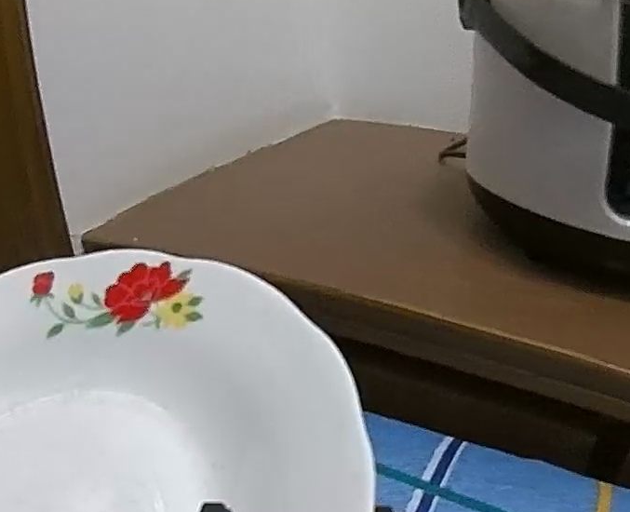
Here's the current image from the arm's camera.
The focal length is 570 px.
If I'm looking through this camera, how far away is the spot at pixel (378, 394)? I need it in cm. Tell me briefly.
The camera sees the spot at pixel (378, 394) at a depth of 31.4 centimetres.

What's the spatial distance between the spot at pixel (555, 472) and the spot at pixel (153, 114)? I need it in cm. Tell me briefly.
Between the spot at pixel (555, 472) and the spot at pixel (153, 114), the distance is 37.9 centimetres.

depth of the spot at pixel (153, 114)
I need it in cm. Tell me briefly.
The range from the camera to the spot at pixel (153, 114) is 43.7 centimetres.

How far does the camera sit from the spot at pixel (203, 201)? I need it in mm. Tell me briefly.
The distance between the lens and the spot at pixel (203, 201) is 442 millimetres.

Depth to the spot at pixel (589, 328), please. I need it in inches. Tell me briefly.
The depth of the spot at pixel (589, 328) is 10.6 inches.

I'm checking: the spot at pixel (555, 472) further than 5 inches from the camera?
Yes

